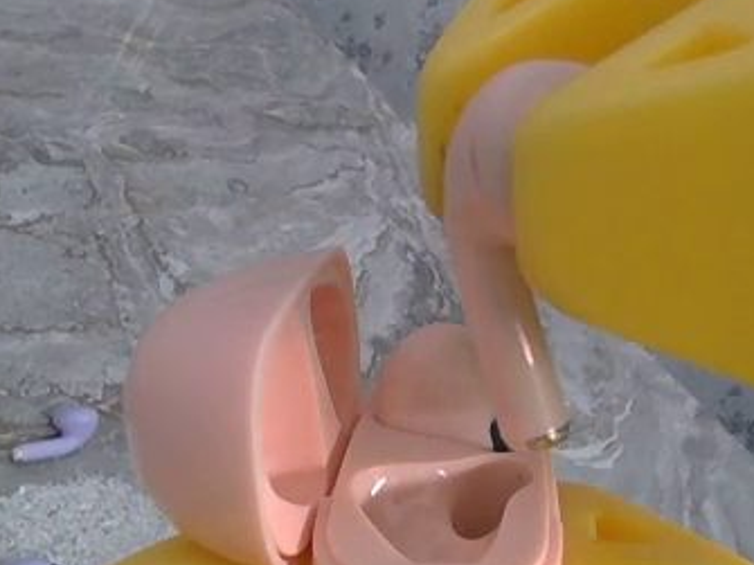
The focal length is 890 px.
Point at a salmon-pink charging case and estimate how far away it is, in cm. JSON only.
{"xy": [431, 530], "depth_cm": 7.6}
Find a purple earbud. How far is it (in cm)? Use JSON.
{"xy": [75, 419], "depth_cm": 32.3}
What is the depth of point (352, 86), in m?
0.683
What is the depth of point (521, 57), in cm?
7.6
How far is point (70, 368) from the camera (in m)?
0.347
